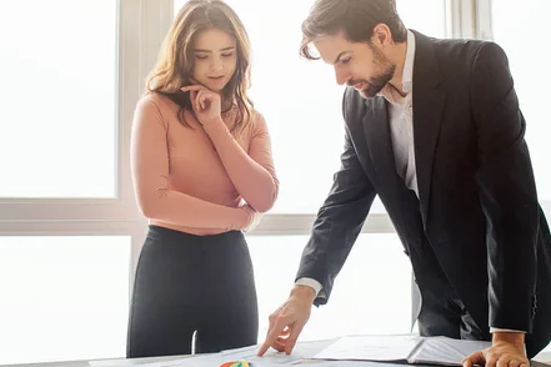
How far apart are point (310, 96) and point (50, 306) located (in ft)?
3.93

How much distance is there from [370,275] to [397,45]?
1.19m

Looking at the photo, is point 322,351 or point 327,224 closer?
point 322,351

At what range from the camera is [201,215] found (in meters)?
1.81

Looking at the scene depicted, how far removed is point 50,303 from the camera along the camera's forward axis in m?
2.29

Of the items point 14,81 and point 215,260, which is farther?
point 14,81

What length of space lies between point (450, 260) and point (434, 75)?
0.44 metres

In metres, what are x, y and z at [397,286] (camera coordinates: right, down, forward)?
(0.49, 0.41, 2.69)

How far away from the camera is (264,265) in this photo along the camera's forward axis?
2.50 meters

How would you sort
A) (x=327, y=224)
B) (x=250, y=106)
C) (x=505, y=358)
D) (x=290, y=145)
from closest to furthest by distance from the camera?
(x=505, y=358), (x=327, y=224), (x=250, y=106), (x=290, y=145)

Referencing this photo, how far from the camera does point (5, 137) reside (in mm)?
2250

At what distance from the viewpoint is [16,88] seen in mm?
2274

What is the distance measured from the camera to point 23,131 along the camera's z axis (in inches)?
89.4

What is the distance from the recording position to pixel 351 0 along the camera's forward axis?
173 cm

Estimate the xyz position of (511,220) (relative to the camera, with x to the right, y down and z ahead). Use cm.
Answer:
(49, 8, 139)

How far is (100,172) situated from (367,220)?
102 cm

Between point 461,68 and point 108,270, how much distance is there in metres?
1.39

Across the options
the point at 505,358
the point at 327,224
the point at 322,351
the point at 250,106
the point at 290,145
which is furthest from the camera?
the point at 290,145

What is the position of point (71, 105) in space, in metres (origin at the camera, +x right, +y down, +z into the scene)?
(-0.70, -0.27, 2.32)

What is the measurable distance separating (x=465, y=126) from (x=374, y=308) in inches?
50.4

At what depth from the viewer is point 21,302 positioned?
7.41ft

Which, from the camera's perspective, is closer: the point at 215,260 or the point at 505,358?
the point at 505,358

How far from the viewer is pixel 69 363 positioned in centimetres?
226
